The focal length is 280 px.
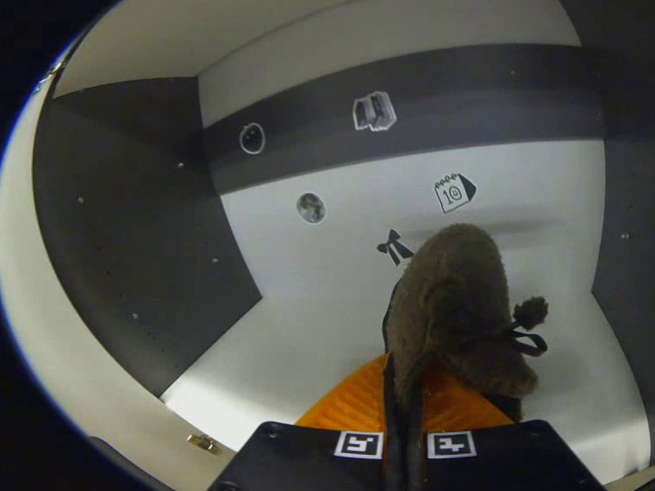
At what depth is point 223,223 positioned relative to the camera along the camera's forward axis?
405 millimetres

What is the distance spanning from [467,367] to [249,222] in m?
0.354

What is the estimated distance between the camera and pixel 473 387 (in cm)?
9.1

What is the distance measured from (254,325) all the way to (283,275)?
0.315 ft

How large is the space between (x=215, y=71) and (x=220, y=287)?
358mm

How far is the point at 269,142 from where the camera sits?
31.3 cm

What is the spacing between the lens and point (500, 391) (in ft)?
0.283

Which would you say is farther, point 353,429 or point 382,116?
point 382,116

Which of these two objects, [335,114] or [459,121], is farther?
[335,114]

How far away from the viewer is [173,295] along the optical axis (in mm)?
318

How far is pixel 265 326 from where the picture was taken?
37.3cm

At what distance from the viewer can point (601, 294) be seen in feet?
0.588

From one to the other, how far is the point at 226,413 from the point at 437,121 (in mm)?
398

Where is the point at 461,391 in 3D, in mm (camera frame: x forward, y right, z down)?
(88, 50, 70)

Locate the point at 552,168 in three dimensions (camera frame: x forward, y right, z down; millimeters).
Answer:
(185, 208, -87)

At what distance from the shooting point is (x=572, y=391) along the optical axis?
0.122m

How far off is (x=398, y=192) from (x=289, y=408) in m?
0.273

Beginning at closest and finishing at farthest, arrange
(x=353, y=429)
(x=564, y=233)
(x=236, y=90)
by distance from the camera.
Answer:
(x=353, y=429) → (x=564, y=233) → (x=236, y=90)

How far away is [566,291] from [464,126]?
25.0 centimetres

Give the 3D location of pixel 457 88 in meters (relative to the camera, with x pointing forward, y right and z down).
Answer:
(0.195, 0.110, -0.170)

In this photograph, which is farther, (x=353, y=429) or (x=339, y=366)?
(x=339, y=366)

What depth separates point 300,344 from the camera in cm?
31.5

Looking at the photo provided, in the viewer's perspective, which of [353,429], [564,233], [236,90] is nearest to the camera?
[353,429]
